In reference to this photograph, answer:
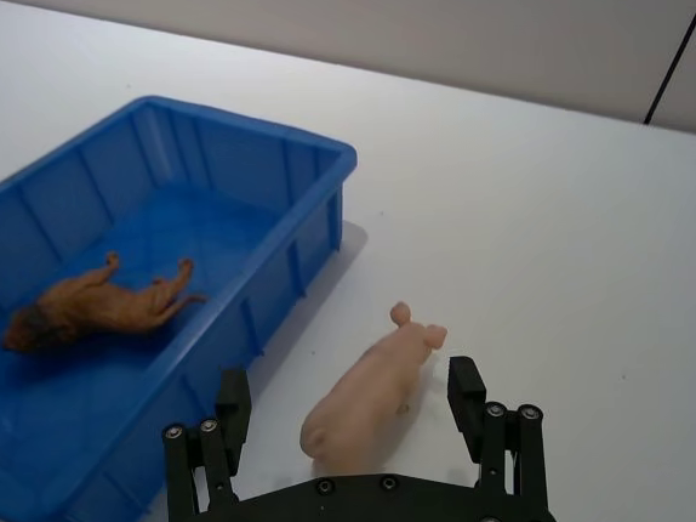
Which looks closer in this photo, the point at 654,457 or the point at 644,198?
the point at 654,457

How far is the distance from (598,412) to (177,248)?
276 millimetres

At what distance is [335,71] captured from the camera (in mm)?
524

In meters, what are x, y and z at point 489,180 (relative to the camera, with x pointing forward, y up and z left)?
(0.387, 0.065, -0.113)

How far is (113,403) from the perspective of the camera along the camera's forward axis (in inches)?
9.86

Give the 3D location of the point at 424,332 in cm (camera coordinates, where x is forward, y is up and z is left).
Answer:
(23.4, -3.4, -3.7)

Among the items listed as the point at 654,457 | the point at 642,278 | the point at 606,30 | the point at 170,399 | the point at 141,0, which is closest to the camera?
the point at 170,399

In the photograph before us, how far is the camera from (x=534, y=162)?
15.85 inches

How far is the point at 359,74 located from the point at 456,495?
18.96 inches

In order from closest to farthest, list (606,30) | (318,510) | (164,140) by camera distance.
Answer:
(318,510) → (164,140) → (606,30)

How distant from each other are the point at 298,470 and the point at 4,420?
158 millimetres

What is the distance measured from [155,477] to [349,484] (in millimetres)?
139

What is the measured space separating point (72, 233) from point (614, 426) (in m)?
0.343

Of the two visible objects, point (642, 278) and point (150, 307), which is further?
point (642, 278)

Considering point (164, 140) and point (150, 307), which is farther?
point (164, 140)

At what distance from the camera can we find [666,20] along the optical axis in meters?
0.391

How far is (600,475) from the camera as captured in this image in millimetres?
226

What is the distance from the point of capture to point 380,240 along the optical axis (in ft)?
1.115

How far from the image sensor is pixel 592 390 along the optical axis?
25.6 centimetres

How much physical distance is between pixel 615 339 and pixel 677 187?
0.569 ft

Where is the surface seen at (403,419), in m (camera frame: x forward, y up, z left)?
(0.247, -0.081, -0.028)

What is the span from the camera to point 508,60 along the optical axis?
1.527ft

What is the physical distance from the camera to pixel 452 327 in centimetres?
28.7
